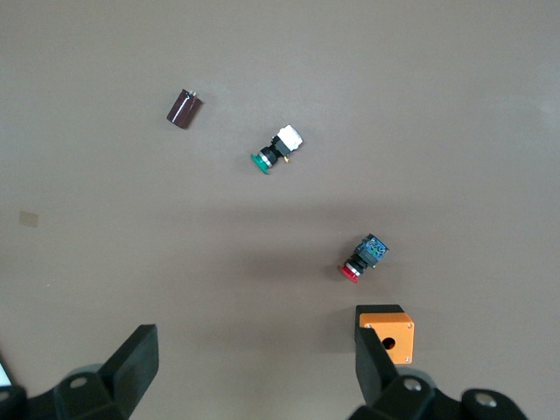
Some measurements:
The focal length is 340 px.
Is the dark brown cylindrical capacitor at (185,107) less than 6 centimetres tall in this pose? yes
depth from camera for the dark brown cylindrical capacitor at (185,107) Somewhere near 49.9 centimetres.
